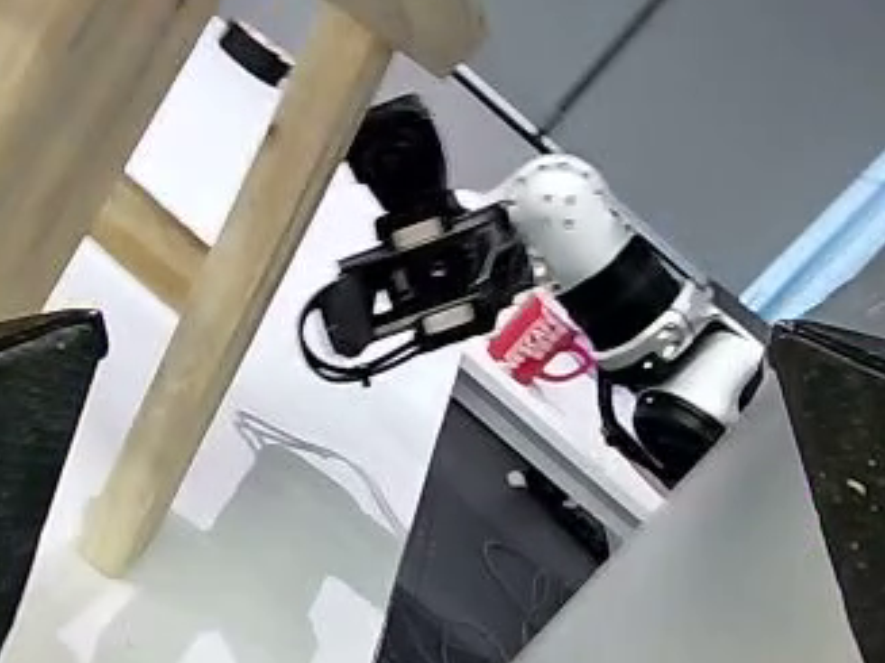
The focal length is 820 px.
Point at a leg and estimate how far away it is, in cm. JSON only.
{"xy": [334, 82], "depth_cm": 26.4}
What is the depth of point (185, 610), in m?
0.305
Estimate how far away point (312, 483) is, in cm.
43.1
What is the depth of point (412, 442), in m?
0.540
